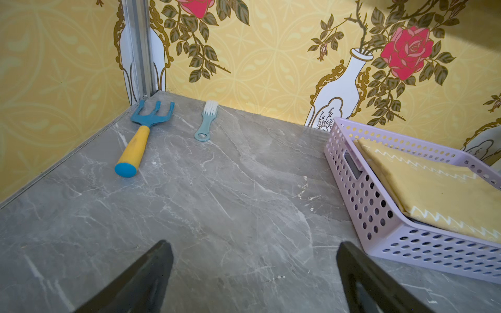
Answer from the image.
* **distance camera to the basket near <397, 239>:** 20.6 centimetres
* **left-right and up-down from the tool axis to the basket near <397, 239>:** right: 17.2 centimetres / down: 9.2 centimetres
